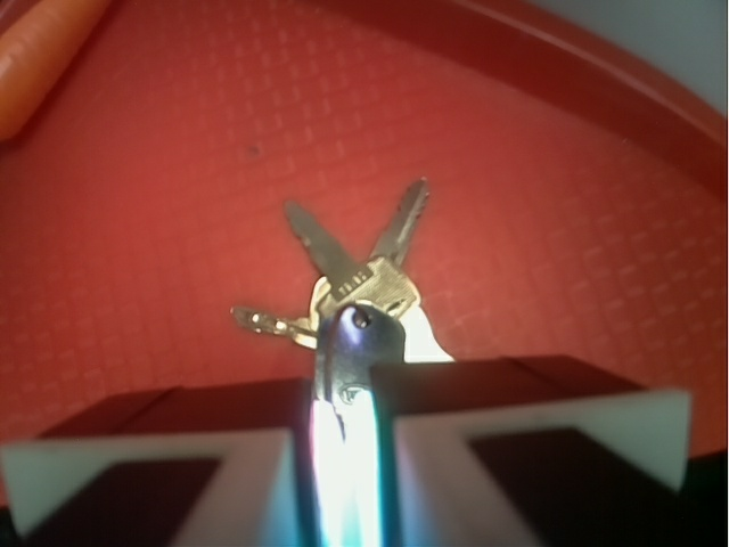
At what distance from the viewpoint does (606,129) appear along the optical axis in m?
0.111

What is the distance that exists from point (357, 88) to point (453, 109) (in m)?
0.032

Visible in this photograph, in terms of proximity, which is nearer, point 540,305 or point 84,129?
point 540,305

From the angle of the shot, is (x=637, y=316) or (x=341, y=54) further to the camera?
(x=341, y=54)

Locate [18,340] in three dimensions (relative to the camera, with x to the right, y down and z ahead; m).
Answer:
(-0.106, 0.020, 0.113)

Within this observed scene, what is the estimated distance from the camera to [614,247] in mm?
105

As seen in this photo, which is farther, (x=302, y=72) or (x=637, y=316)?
(x=302, y=72)

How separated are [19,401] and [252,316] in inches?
3.20

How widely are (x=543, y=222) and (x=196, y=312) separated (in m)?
0.105

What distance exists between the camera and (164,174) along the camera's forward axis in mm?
119

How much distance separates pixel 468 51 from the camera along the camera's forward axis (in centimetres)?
11.6

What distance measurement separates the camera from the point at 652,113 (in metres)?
0.103

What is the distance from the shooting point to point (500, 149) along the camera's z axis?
0.113 meters

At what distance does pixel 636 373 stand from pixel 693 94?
3.36 inches

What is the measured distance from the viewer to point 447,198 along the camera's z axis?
4.38 inches

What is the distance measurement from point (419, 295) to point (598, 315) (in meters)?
0.051

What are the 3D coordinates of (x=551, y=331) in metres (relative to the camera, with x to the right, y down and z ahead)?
(0.057, 0.014, 0.102)

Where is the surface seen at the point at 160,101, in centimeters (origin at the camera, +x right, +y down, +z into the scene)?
(-6.3, -6.0, 12.4)

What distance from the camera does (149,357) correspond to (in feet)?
0.356

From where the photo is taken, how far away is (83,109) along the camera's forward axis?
125 millimetres
